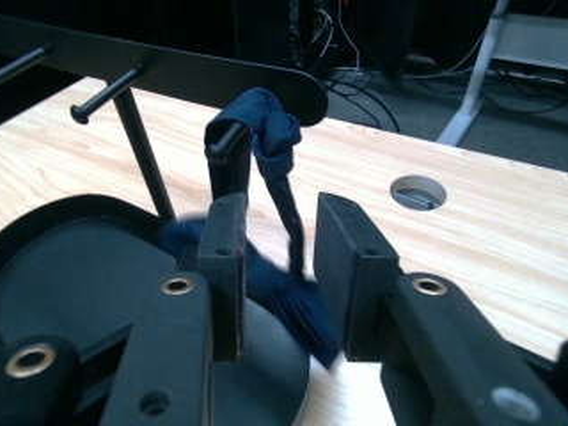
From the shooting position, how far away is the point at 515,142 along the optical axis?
1465 mm

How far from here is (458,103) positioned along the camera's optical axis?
164.3 centimetres

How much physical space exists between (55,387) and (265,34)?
1.545 meters

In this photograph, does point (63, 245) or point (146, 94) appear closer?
point (63, 245)

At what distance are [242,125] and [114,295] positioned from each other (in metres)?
0.226

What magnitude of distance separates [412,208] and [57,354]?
343mm

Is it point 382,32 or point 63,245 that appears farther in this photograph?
point 382,32

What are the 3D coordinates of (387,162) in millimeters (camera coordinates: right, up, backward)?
(105, 52, -404)

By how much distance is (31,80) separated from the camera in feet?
2.658

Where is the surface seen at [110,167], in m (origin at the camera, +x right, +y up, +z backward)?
(-0.198, 0.052, -0.423)

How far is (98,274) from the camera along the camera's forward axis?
12.36 inches

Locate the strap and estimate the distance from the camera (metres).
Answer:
(277, 148), 0.135 metres

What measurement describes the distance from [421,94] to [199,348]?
1.843m

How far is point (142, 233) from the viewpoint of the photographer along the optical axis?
13.47 inches

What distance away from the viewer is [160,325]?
0.061m

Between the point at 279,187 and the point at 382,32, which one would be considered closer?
the point at 279,187

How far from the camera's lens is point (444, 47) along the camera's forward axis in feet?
5.839

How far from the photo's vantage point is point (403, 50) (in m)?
1.446
